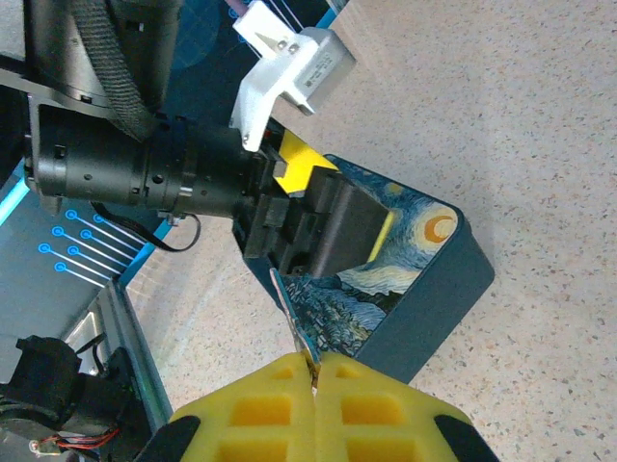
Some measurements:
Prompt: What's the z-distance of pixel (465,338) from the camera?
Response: 0.266 m or so.

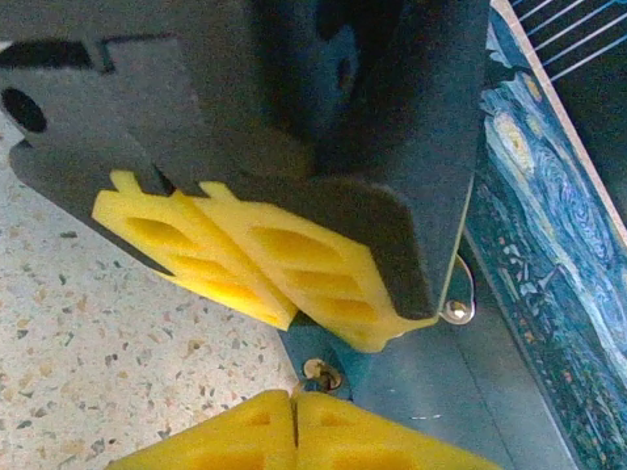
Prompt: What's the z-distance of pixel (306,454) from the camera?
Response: 0.069 m or so.

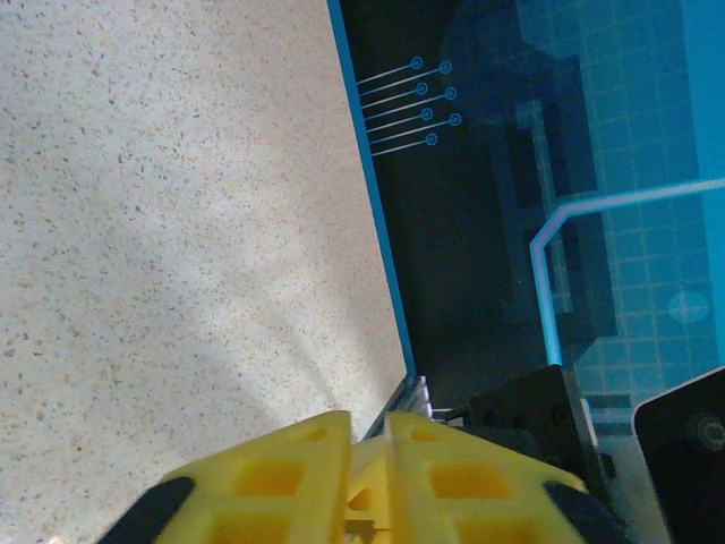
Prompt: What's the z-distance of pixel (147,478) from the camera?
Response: 0.260 m or so.

